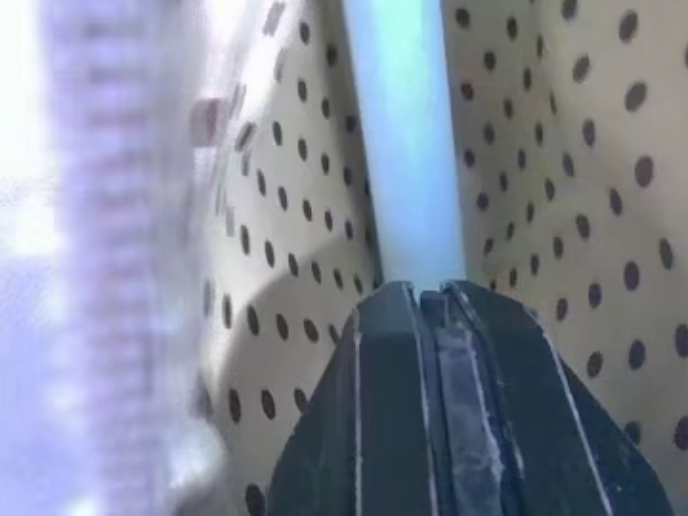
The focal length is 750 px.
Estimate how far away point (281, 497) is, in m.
0.063
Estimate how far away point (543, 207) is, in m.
0.110
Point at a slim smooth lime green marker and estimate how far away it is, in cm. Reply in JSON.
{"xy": [402, 65], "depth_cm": 9.6}
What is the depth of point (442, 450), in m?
0.062
